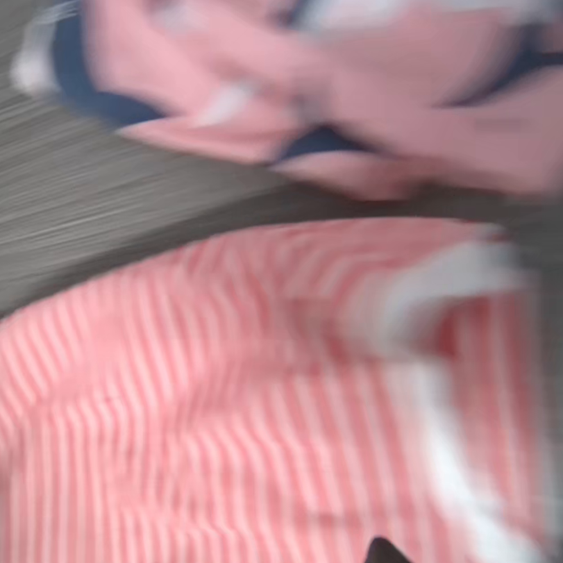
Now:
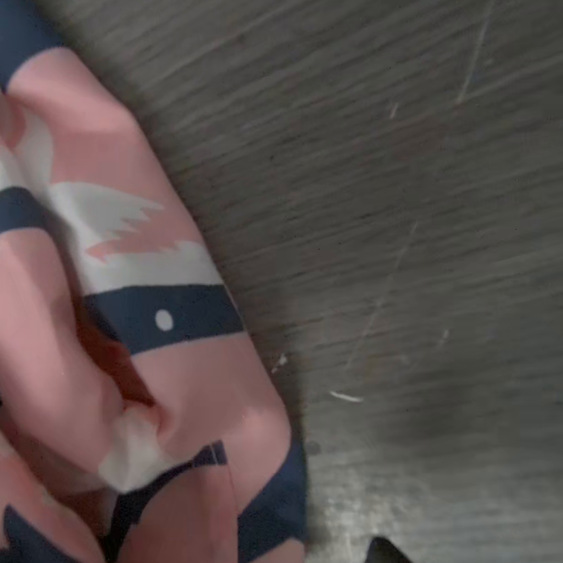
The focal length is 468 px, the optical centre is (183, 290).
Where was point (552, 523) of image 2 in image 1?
out of view
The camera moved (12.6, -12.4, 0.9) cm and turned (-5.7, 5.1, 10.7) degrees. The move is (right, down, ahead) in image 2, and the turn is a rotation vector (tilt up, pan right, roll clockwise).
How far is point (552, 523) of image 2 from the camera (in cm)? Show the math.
In image 1: out of view, so can't triangulate
Depth ≈ 10.5 cm
